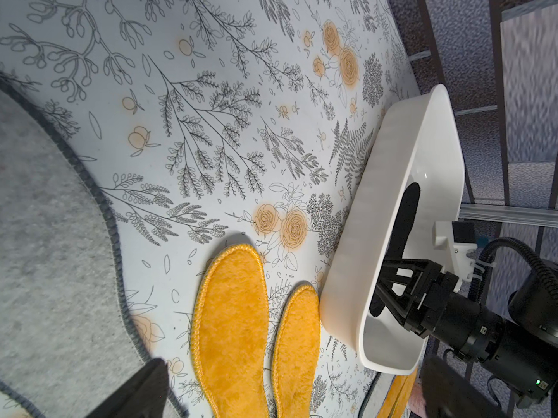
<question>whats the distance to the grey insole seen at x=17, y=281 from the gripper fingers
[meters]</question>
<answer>0.141</answer>
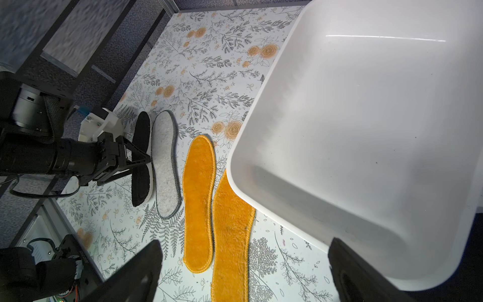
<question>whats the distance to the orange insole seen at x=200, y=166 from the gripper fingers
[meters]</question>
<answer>0.265</answer>
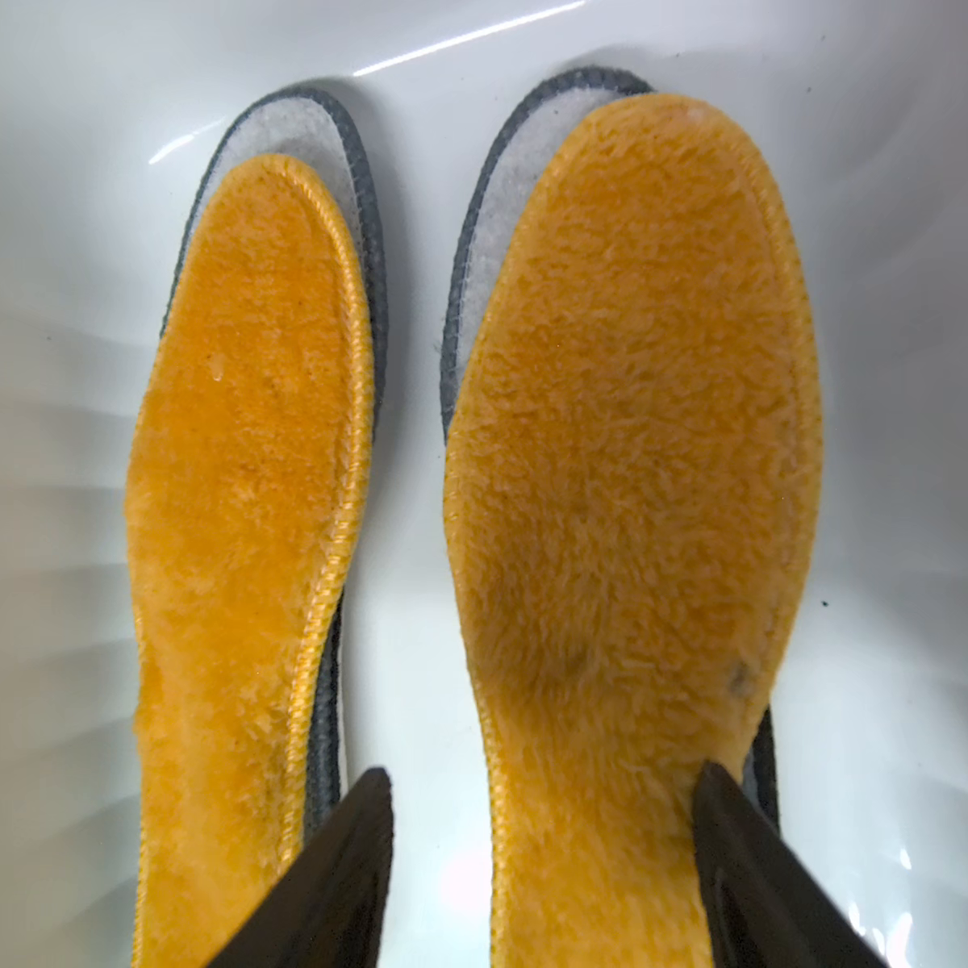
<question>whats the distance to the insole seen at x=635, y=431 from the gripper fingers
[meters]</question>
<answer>0.065</answer>
